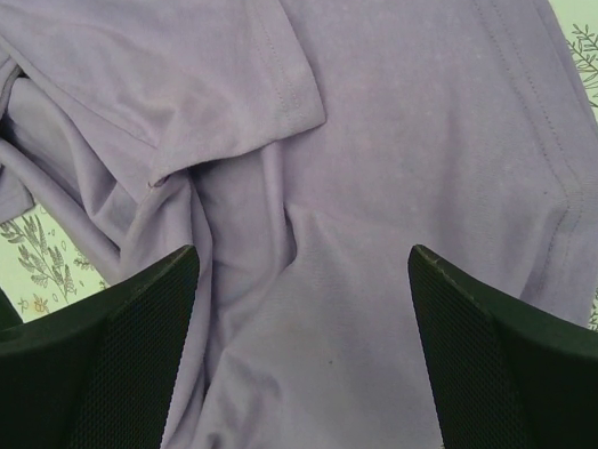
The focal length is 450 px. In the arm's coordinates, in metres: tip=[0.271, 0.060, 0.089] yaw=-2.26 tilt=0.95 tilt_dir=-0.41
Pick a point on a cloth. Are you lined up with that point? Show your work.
Cloth: pixel (284, 96)
Where the gripper would land, going straight down: (362, 241)
Gap right in the image ≈ -0.042 m
Gap up in the image ≈ 0.074 m
Image right, in the arm's axes = (cos(yaw), sin(yaw)) = (cos(-2.26), sin(-2.26)) = (-0.636, -0.772)
Image up, in the arm's axes = (-sin(yaw), cos(yaw)) = (0.772, -0.636)
Move = gap right * image right + gap up * image up = -0.042 * (-0.636, -0.772) + 0.074 * (0.772, -0.636) = (0.084, -0.015) m
Goal = tip + move = (0.271, 0.060) + (0.084, -0.015) = (0.355, 0.045) m
Length of the move = sqrt(0.084^2 + (-0.015)^2) = 0.085 m
Lined up (within 0.02 m)? 0.085 >= 0.02, so no
